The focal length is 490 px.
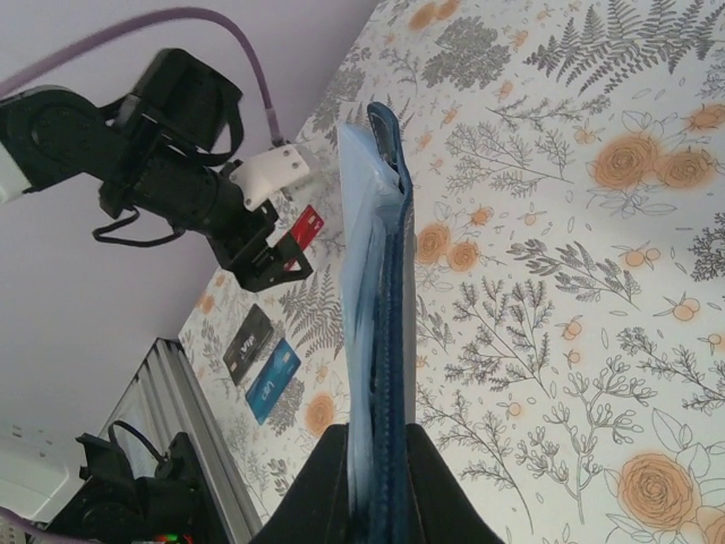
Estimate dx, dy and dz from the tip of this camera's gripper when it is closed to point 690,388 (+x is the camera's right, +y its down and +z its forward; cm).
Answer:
(18.4, 3.2, 17.6)

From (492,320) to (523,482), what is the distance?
118 millimetres

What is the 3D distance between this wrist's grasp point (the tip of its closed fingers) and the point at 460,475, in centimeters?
28.6

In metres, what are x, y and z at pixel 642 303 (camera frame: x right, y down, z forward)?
(0.179, 0.020, 0.305)

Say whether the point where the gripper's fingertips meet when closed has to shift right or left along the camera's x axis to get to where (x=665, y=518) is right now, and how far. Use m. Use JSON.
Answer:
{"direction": "right", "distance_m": 0.161}

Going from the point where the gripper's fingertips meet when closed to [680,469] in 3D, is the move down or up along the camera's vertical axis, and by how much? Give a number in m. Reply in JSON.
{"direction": "down", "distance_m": 0.074}

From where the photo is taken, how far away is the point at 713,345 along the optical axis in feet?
0.890

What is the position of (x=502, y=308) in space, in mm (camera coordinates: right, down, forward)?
(109, 29, 375)

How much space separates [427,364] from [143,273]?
19.89 inches

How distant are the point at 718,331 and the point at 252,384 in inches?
17.88

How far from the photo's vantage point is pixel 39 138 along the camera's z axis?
1.114ft

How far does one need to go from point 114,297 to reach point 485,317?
573mm

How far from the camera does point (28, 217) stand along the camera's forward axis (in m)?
0.622

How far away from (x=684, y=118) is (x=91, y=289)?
725 millimetres

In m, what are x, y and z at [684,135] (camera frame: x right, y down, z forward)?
(0.220, -0.093, 0.325)

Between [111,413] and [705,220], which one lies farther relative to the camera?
[111,413]

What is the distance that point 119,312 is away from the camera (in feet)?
2.407

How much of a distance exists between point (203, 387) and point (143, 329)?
19.1 cm

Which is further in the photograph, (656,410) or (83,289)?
(83,289)

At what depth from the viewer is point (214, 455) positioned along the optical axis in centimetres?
56.6

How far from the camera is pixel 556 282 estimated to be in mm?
352

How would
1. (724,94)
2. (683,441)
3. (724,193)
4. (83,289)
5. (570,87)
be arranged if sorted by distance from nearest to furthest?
(683,441)
(724,193)
(724,94)
(570,87)
(83,289)

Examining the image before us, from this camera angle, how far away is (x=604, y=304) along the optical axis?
32.2cm

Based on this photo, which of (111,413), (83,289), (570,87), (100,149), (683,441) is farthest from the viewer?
(111,413)

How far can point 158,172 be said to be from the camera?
1.274 feet

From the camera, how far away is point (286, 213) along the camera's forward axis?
0.656 meters

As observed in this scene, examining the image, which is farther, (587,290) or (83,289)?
(83,289)
